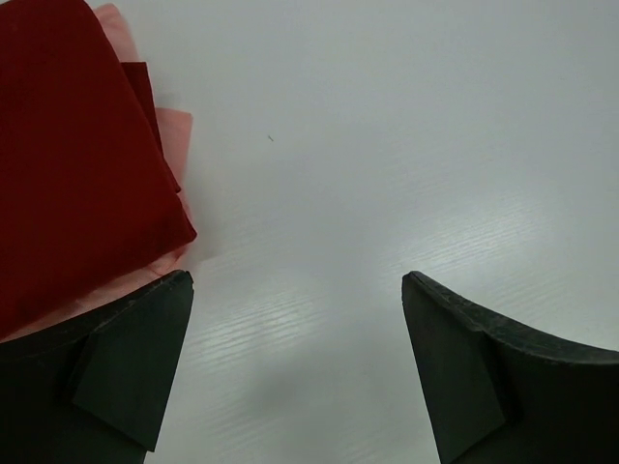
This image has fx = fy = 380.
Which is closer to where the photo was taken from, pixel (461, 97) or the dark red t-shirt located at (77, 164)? Going with the dark red t-shirt located at (77, 164).
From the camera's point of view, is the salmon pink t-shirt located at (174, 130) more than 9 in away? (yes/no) yes
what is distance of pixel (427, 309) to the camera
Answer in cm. Somewhere near 11.9 cm.
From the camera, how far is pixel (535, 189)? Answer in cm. I'd say 31.0 cm.
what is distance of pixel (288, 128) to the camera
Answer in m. Its depth is about 0.321 m.
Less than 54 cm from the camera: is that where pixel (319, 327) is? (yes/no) yes
